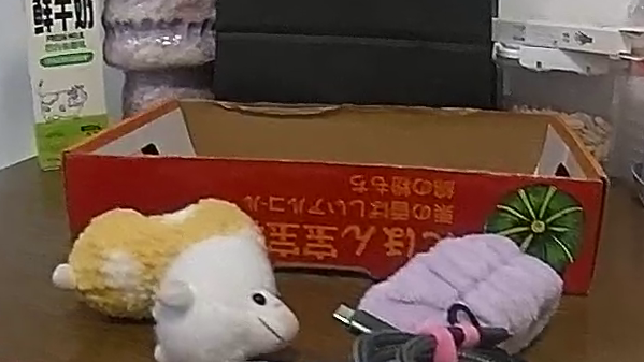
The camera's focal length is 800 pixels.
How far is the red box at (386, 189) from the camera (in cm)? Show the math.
Real span ≈ 32.2 cm
Edge pixels: (63, 164), (602, 207)
Span in pixels = sqrt((602 - 63)^2 + (207 - 164)^2) = 541 px
Depth = focal length * real span / span in pixels = 800 * 32.2 / 541 = 47.6 cm
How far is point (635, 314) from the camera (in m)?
0.425
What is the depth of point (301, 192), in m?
0.457
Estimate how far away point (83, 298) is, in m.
0.409
